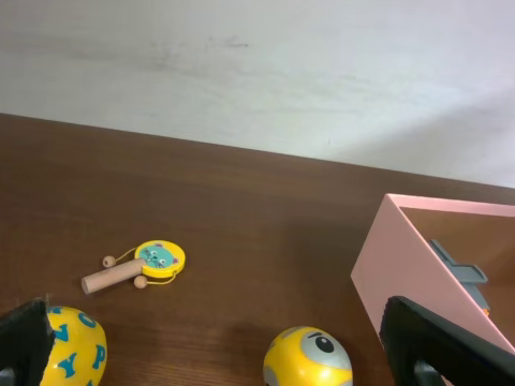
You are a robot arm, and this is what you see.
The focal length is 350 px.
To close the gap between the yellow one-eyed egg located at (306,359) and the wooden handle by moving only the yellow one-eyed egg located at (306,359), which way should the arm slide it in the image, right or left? left
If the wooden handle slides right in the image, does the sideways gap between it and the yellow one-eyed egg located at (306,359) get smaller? yes
